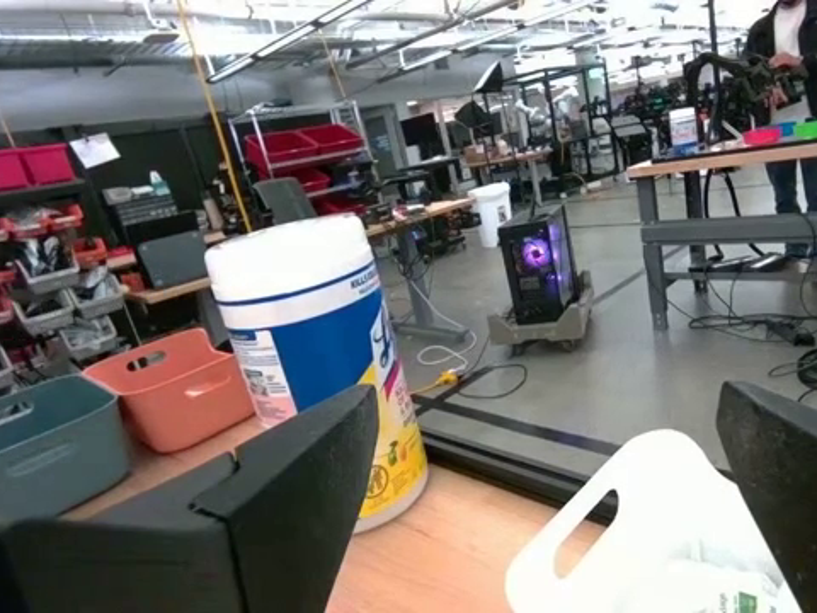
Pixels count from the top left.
alignment offset from the tool axis to the white bin at pixel (661, 509) (cm; use signs: + is right and down) = 8.4, 15.7
the white bin at pixel (661, 509) depth (from camera) (cm) = 30.7
